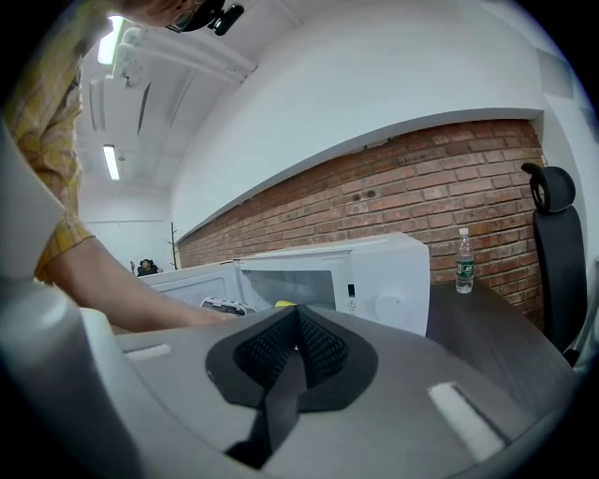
Q1. Locate a microwave and estimate the distance from the camera (metres).
A1. (374, 272), 0.162 m

Q2. Pick the nearer of the point at (233, 186) and the point at (229, 334).
A2. the point at (229, 334)

Q3. The point at (278, 161) closer than 1 m to the lens? True or false?
A3. true

